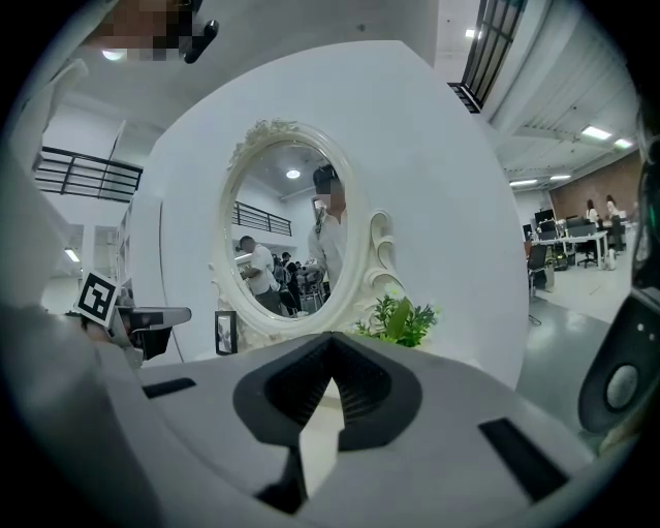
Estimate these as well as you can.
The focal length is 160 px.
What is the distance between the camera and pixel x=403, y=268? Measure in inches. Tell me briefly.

About 12.9 inches from the camera.

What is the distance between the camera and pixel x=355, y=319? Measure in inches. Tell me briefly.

About 14.0 inches from the camera.

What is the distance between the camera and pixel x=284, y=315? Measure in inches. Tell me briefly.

About 18.1 inches from the camera.

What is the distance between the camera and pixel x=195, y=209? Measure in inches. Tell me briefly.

About 24.1 inches from the camera.

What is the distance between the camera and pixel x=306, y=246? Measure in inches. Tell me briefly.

About 17.6 inches from the camera.

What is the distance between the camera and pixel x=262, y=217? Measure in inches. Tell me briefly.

About 19.7 inches from the camera.

